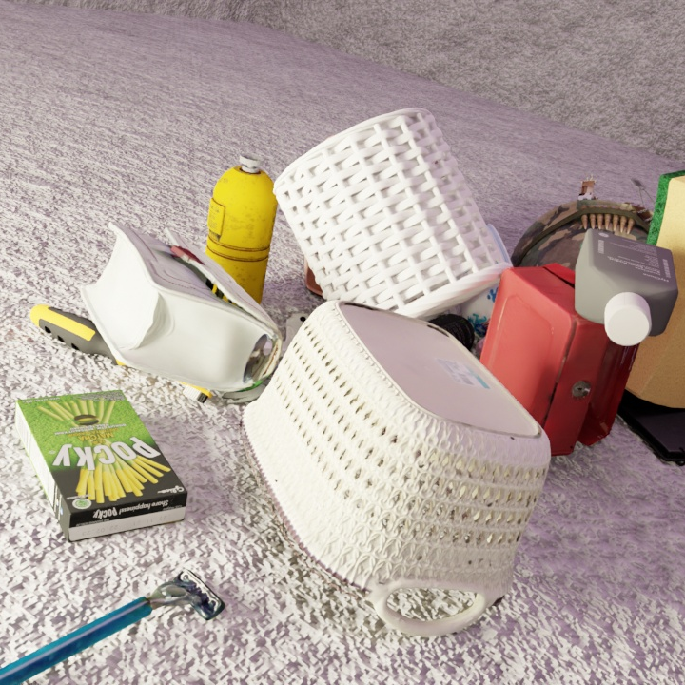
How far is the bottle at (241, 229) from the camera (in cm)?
96.0
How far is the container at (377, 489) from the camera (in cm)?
64.9
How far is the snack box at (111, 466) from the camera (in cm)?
64.6
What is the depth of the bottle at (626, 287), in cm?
76.9
